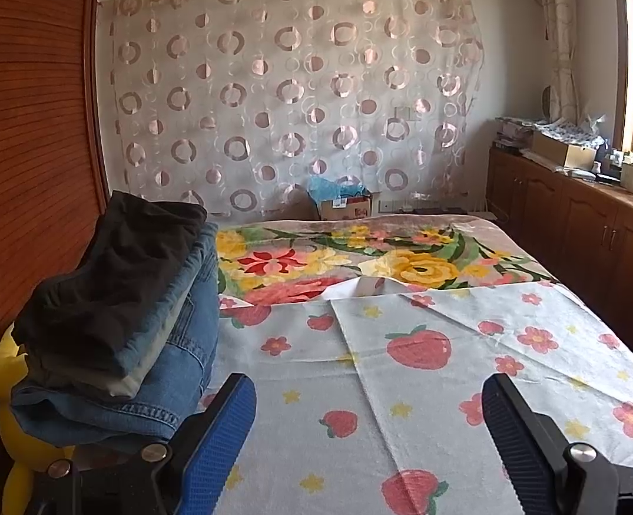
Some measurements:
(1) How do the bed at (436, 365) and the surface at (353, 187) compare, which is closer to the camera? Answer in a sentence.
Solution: In this photo, of the bed at (436, 365) and the surface at (353, 187), the one closer to the camera is the bed at (436, 365).
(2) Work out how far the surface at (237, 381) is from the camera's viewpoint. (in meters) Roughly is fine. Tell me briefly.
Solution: The surface at (237, 381) sits 0.10 meters from the camera.
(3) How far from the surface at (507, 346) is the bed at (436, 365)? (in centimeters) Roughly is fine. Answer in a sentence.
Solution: Going straight from the bed at (436, 365) to the surface at (507, 346) covers 10 centimeters.
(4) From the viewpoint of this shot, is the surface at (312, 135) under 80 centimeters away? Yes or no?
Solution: No.
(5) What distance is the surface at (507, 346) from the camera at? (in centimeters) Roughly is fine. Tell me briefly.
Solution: The surface at (507, 346) is at a depth of 40 centimeters.
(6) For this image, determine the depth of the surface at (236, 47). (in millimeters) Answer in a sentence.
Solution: From the lens, the surface at (236, 47) is about 1818 millimeters away.
